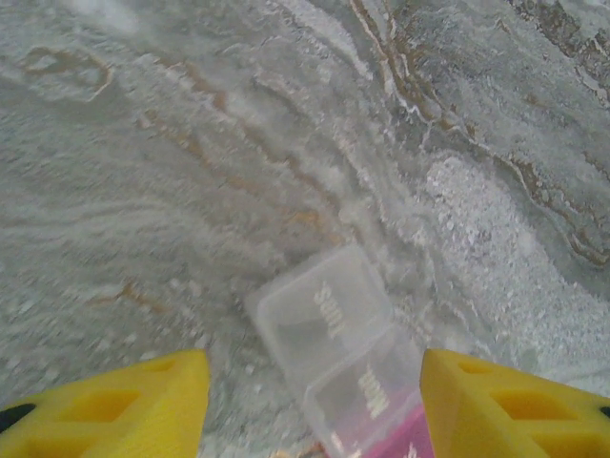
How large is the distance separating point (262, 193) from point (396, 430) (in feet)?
0.293

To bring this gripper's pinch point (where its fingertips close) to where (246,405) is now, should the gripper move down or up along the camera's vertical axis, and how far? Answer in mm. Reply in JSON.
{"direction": "down", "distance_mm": 23}

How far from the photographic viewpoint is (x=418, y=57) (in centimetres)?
16.3

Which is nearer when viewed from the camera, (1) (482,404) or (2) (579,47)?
(1) (482,404)

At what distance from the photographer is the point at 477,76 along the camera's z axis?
176mm

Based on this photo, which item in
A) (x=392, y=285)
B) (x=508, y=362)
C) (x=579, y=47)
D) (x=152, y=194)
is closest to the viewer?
(x=152, y=194)

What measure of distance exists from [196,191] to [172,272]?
27 mm

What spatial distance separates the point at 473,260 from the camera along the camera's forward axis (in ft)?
0.540

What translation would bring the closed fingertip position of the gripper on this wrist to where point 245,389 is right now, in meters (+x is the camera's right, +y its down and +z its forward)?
(-0.022, 0.017, 0.029)

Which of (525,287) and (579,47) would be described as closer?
(525,287)

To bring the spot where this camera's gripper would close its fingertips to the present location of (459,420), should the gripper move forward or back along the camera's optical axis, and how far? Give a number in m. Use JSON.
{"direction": "back", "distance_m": 0.023}

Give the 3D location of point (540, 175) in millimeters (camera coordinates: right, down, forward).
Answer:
(117, -27, 187)

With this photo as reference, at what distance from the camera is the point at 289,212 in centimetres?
13.3

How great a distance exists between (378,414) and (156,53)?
136 mm

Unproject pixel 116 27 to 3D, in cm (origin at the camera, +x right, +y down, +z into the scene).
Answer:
(-6.1, -6.4, 11.7)

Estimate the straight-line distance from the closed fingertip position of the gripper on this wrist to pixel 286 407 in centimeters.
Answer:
4.3

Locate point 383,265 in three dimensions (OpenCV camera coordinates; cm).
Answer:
(2.9, 1.4, 14.7)

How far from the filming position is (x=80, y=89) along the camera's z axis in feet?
0.364

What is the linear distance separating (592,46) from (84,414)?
0.946 feet

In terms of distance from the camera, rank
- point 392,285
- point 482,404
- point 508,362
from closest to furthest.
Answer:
point 482,404 < point 392,285 < point 508,362

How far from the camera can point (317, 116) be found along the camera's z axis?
0.141m

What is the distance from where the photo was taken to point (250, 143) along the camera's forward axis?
0.130 m

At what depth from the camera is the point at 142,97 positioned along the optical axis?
0.118m

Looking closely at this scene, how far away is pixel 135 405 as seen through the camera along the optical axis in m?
0.064

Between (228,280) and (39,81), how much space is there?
0.263ft

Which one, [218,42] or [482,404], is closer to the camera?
[482,404]

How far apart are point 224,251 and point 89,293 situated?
41mm
